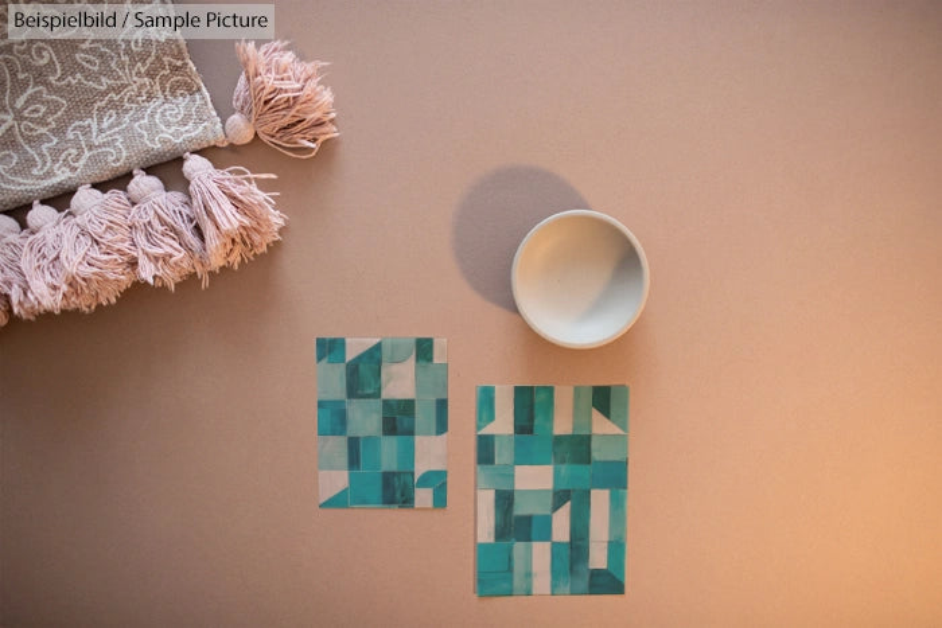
The ceramic bowl at pixel x=580, y=279: how wide?
(1) 11.4 centimeters
(2) 7.7 centimeters
(3) 3.5 centimeters
(4) 5.2 centimeters

1

The cream tassel at pixel x=102, y=250 — depth?
(1) 66.8 centimeters
(2) 270.1 centimeters
(3) 134.4 centimeters
(4) 543.0 centimeters

1

Do you know how wide the large geometric card at pixel x=551, y=488 is?
(1) 12.9 centimeters
(2) 64.5 centimeters
(3) 37.7 centimeters
(4) 22.0 centimeters

1

Give me the range from the camera to the ceramic bowl at pixel x=580, y=279.
(1) 32.3 centimeters
(2) 70.5 centimeters

2

How much is the width of the bowl rim at pixel x=633, y=245?
(1) 11.0 centimeters
(2) 5.8 centimeters
(3) 3.1 centimeters

1

